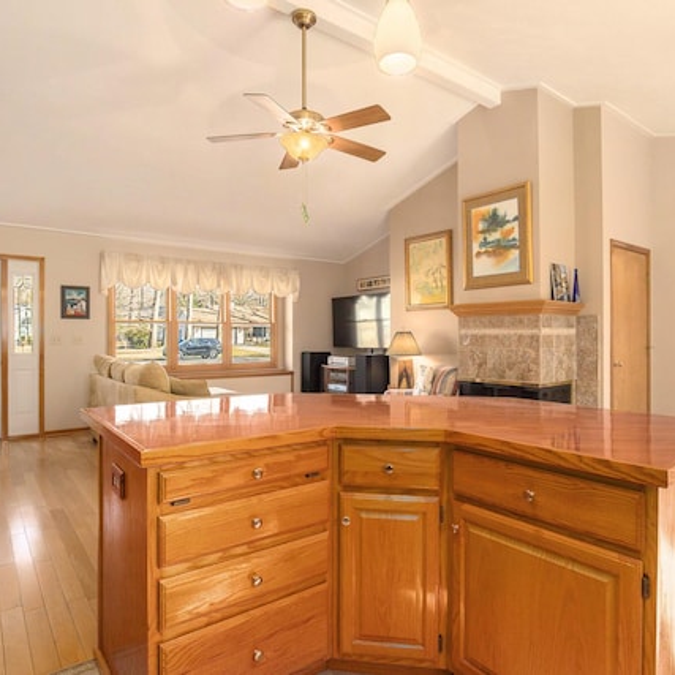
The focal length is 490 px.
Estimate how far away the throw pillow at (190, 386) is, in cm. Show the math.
Endpoints: (170, 385), (210, 389)
True size ≈ 31.3 cm
Apparent size = √((210 − 170)² + (389 − 385)²) = 40 px
Depth = focal length × true size ÷ apparent size = 490 × 31.3 ÷ 40 = 383.4 cm
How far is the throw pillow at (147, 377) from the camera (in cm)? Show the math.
Endpoints: (125, 371), (169, 380)
True size ≈ 37.2 cm
Apparent size = √((169 − 125)² + (380 − 371)²) = 45 px
Depth = focal length × true size ÷ apparent size = 490 × 37.2 ÷ 45 = 405.1 cm
